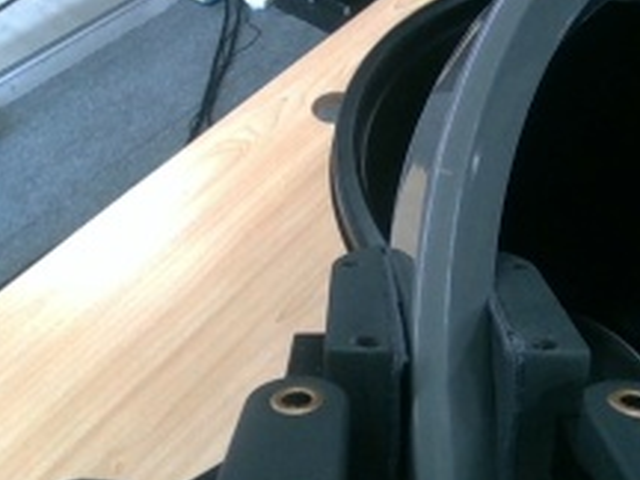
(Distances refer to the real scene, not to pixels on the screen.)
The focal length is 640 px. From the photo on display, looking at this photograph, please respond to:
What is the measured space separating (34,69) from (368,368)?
6.367 feet

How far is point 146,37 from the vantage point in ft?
6.07

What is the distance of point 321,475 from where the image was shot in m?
0.06

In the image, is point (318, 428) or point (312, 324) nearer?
point (318, 428)

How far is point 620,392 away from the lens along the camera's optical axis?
6.9cm

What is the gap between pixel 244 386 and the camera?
0.48 meters

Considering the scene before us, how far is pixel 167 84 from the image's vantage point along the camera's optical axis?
170.7 cm

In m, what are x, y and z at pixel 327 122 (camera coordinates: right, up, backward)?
(0.009, 0.118, -0.658)

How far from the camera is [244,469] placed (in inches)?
2.40

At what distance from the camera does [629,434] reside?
2.46 inches

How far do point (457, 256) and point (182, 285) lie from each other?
0.48m

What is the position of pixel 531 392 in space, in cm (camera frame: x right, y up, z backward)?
(2.5, -1.8, -7.3)

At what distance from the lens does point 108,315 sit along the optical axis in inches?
21.05

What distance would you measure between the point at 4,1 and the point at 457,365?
2.28 m

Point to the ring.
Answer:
(454, 217)

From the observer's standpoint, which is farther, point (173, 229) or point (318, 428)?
point (173, 229)

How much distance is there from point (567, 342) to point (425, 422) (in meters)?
0.02

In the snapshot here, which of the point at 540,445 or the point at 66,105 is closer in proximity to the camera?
the point at 540,445
